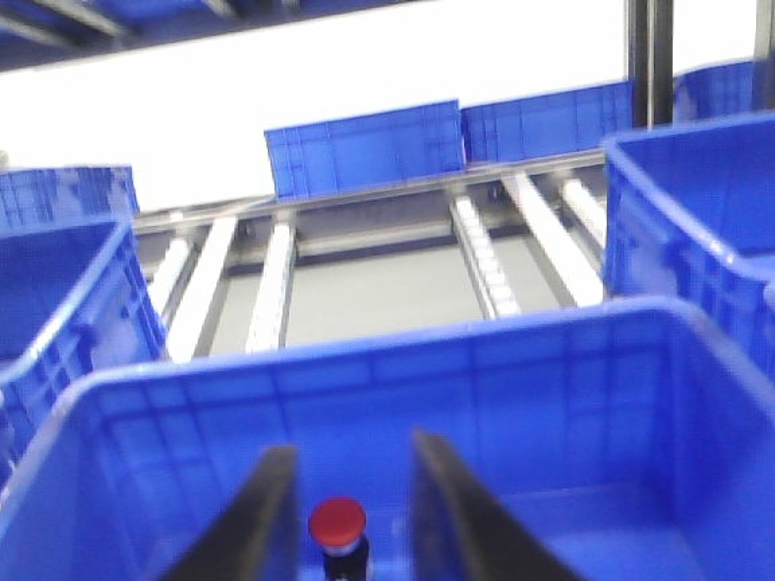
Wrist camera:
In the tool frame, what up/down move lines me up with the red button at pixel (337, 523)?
Shift 21.7 centimetres down.
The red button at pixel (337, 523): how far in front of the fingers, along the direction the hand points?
I'd say 26.3 centimetres.
